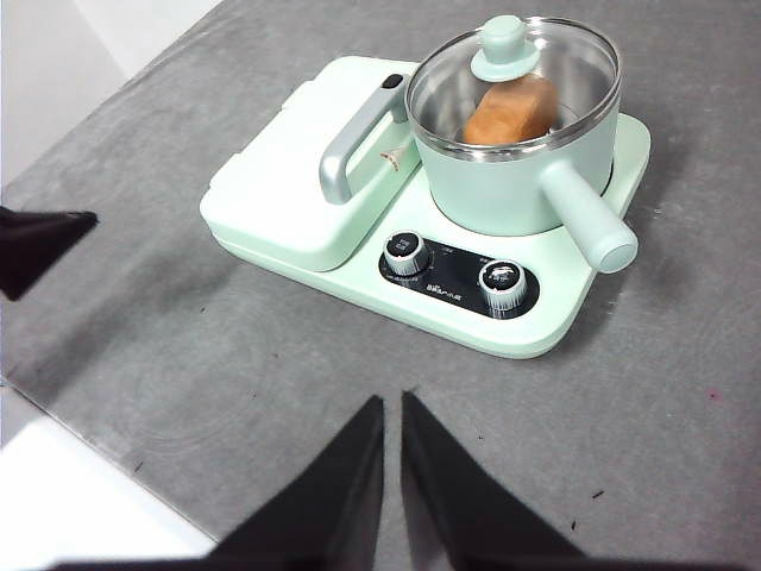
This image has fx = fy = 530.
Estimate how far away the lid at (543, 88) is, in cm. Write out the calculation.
Actual span ≈ 15.4 cm
Endpoints: (408, 88), (618, 88)
Apparent span = 618 - 408 = 210 px
Distance from the camera = focal length × actual span / apparent span = 530 × 15.4 / 210 = 38.9 cm
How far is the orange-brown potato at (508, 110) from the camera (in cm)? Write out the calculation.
Actual span ≈ 7.0 cm
Endpoints: (468, 121), (556, 99)
Apparent span = √((556 - 468)² + (121 - 99)²) = 91 px
Distance from the camera = focal length × actual span / apparent span = 530 × 7.0 / 91 = 40.8 cm
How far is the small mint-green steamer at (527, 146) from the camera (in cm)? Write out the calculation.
Actual span ≈ 14.0 cm
Endpoints: (421, 156), (614, 139)
Apparent span = √((614 - 421)² + (156 - 139)²) = 194 px
Distance from the camera = focal length × actual span / apparent span = 530 × 14.0 / 194 = 38.2 cm
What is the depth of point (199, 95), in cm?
80.3
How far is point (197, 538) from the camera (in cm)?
40.2
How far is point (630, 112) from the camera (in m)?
0.55
